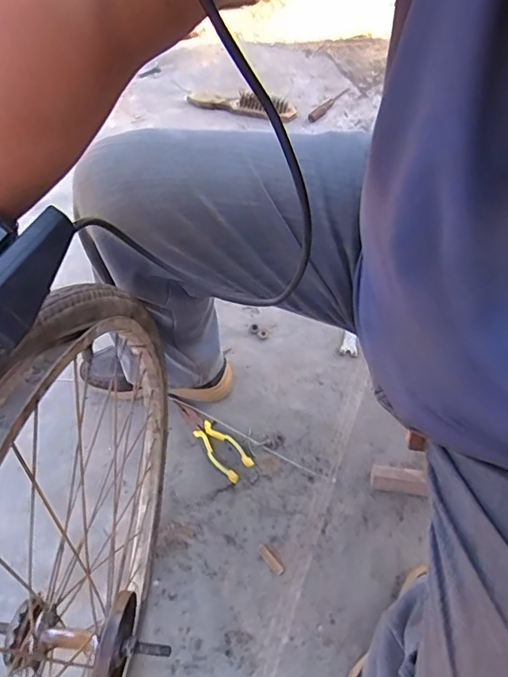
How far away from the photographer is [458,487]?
40.1 centimetres

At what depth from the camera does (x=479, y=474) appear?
1.273 feet

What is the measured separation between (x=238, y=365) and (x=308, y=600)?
0.392m

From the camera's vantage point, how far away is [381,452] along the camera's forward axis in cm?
81.6

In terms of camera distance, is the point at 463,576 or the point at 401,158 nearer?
the point at 401,158

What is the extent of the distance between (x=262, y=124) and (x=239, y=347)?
0.571 m

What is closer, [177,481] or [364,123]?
[177,481]

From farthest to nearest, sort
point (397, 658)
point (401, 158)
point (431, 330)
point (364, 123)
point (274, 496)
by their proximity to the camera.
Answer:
point (364, 123) > point (274, 496) > point (397, 658) > point (431, 330) > point (401, 158)

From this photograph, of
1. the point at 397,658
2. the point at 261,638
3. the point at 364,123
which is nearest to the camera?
the point at 397,658

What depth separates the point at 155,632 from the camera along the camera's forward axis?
719mm

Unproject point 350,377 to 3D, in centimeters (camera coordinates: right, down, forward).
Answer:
(16.9, 6.9, 86.1)

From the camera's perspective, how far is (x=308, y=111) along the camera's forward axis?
1140mm

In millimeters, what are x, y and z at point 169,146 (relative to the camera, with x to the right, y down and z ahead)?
(-76, -173, 441)

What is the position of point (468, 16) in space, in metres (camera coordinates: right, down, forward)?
(0.074, -0.111, 0.169)

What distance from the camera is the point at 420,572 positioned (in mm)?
710

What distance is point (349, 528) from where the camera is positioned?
76.6 centimetres

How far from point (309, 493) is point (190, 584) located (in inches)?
8.95

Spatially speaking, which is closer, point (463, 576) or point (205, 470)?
point (463, 576)

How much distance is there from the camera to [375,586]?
0.735 meters

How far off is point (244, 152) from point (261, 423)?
1.683 feet

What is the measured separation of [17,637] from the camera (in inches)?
16.61

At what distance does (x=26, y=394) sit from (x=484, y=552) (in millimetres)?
334

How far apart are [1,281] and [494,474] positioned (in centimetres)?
36.3
